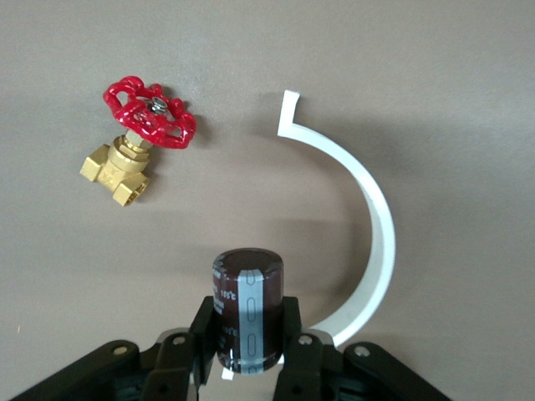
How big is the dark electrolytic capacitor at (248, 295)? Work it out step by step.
Real size ≈ 5.1 cm
Opposite edges: (248, 248), (248, 373)
Apparent size = 373 − 248 = 125 px
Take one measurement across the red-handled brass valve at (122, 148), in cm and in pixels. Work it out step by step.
Real size ≈ 6.7 cm
Opposite edges: (97, 180), (164, 96)
Apparent size = √((164 − 97)² + (180 − 96)²) = 107 px
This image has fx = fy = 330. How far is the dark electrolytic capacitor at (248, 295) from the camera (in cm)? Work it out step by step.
Distance = focal length × real size / apparent size = 330 × 5.1 / 125 = 13.5 cm
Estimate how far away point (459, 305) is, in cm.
23.3
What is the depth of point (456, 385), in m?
0.249
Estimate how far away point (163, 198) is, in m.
0.222
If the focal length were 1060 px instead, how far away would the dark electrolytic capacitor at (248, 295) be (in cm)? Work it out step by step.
Distance = focal length × real size / apparent size = 1060 × 5.1 / 125 = 43.2 cm
